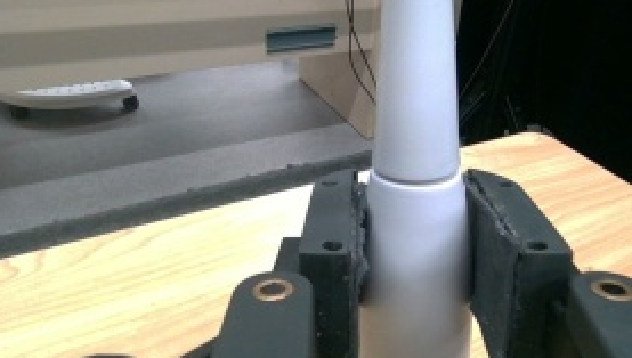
- Which of the spot at pixel column 475, row 272 or the spot at pixel column 7, row 213 is the shorter distance from the camera?
- The spot at pixel column 475, row 272.
- From where the camera stands, is the toothbrush at column 414, row 242 or the spot at pixel column 220, row 131 closer?
- The toothbrush at column 414, row 242.
- How far does the camera sit from the spot at pixel column 163, row 308?
- Approximately 0.31 metres.
- The spot at pixel column 220, row 131 from the toothbrush at column 414, row 242, distance?
- Approximately 1.60 metres.
- Tell me the distance from the camera to the spot at pixel column 58, row 313.
- Approximately 0.31 metres.
